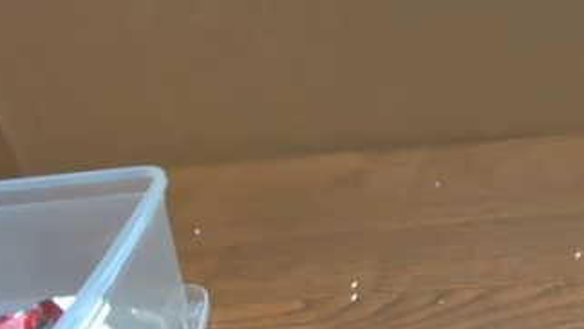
### When you look at this picture and think about how far things are from the camera, which would you say is nearer, the spot at x=485, y=286 or the spot at x=288, y=22?
The spot at x=485, y=286.

### How far apart, point to point, are the spot at x=163, y=243 and the spot at x=288, y=22? Give it in mm.
293 mm.

### What's the distance to the spot at x=243, y=103 from the camera position? Give it in mm.
629 mm.

### Out of the spot at x=150, y=125 and the spot at x=163, y=243, which is closer in?
The spot at x=163, y=243.

### What depth does the camera see the spot at x=225, y=282 at? Give it in mm.
444 mm.

